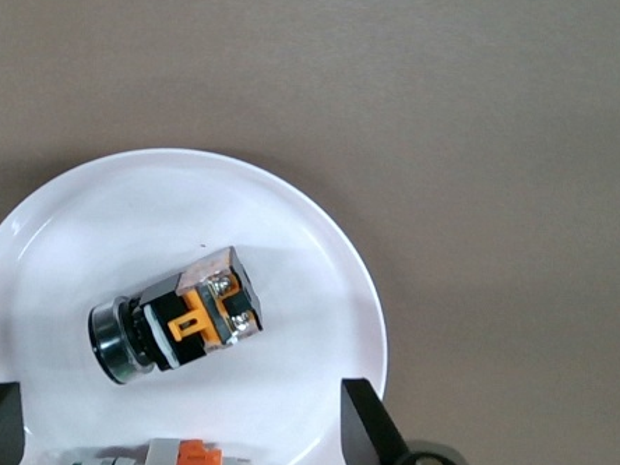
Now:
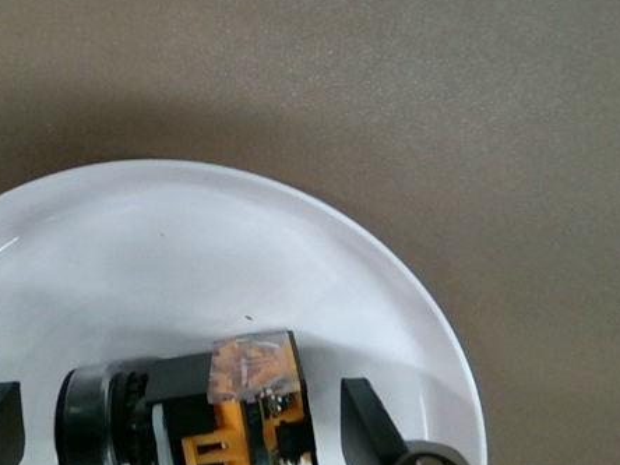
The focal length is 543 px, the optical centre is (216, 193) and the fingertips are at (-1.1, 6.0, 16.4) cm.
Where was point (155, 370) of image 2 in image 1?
[145, 291]
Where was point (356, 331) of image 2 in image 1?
[275, 236]
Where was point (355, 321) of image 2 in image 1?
[272, 229]
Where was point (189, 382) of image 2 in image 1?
[165, 288]
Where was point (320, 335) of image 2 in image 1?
[252, 245]
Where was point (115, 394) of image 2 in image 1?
[123, 312]
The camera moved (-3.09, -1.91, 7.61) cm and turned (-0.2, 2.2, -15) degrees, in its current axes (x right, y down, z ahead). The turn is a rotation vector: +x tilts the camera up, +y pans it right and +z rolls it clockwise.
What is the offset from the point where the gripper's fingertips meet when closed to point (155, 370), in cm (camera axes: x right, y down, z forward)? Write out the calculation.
In image 1: (145, 291)
Lens distortion: small
Corrected for the turn = (145, 291) rotated by (0.2, -2.2, 15) degrees = (101, 265)
Disparity in y = 265 - 370 = -105 px
Pixels from centre = 265 - 193 = 72 px
Depth = (focal length × move down - pixels from centre × move ahead) / disparity = (543 × (-1.91) - 72 × 7.61) / (-105) = (-1037.13 - 547.92) / (-105) = -1585.05 / (-105) = 15.1 cm
Right of the camera = (x - centre x) × depth / focal length = (155 - 216) × 15.1 / 543 = -1.7 cm
Down from the camera = (y - centre y) × depth / focal length = (370 - 193) × 15.1 / 543 = 4.9 cm
From the fingertips = (right, down, depth) - fingertips = (-1.7, 4.9, 15.1) - (-1.1, 6.0, 16.4) = (-0.6, -1.1, -1.3) cm
If I closed now, would that point be between the fingertips? maybe
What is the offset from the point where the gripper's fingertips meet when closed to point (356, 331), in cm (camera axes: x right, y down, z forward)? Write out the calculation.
In image 1: (275, 236)
Lens distortion: small
Corrected for the turn = (275, 236) rotated by (0.2, -2.2, 15) degrees = (241, 245)
Disparity in x = 241 - 356 = -115 px
Pixels from centre = 241 - 216 = 25 px
Depth = (focal length × move right - pixels from centre × move ahead) / disparity = (543 × (-3.09) - 25 × 7.61) / (-115) = (-1677.87 - 190.25) / (-115) = -1868.12 / (-115) = 16.2 cm
Right of the camera = (x - centre x) × depth / focal length = (356 - 216) × 16.2 / 543 = 4.2 cm
Down from the camera = (y - centre y) × depth / focal length = (331 - 193) × 16.2 / 543 = 4.1 cm
From the fingertips = (right, down, depth) - fingertips = (4.2, 4.1, 16.2) - (-1.1, 6.0, 16.4) = (5.3, -1.9, -0.2) cm
If I closed now, would that point be between the fingertips? no
